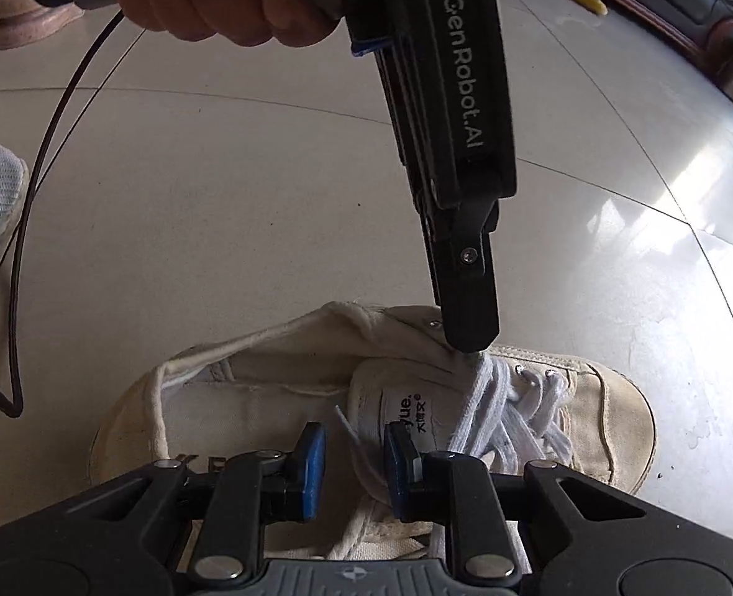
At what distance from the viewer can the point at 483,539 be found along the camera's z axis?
64 mm

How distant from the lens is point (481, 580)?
5.4 cm

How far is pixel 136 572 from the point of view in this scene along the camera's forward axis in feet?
0.166

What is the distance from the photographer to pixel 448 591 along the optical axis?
52 millimetres

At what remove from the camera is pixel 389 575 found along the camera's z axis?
55 mm

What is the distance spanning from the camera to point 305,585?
0.172 feet

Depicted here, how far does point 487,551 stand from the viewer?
0.060m

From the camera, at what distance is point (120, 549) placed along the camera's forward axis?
5.5 centimetres

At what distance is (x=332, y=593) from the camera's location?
5.1cm
